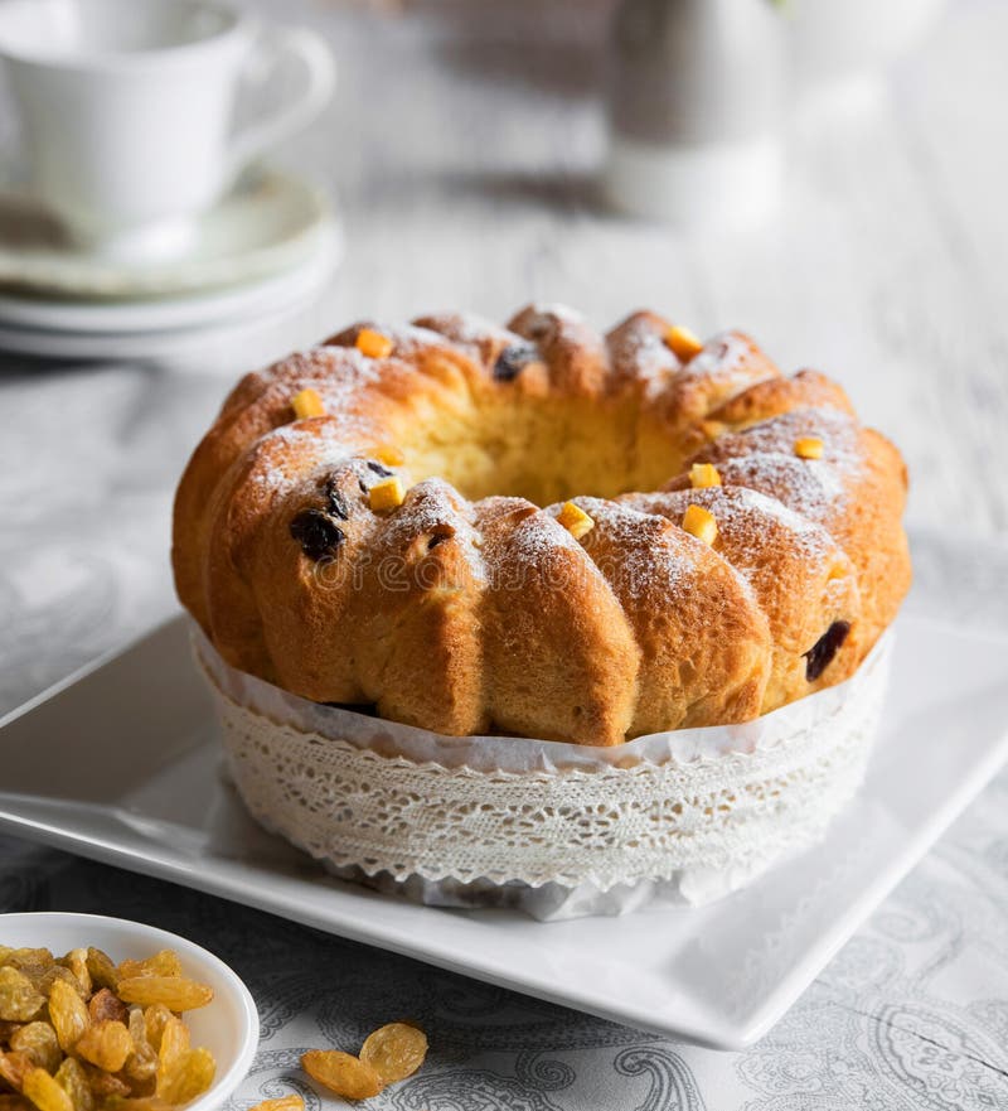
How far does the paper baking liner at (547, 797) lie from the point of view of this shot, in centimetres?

about 56.9 cm

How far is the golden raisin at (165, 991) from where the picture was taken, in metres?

about 0.535 m

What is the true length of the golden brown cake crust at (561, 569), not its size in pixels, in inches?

about 6.7 in

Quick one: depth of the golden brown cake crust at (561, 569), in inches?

about 22.2 in

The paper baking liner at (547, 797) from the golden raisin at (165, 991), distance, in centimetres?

about 9.6 cm

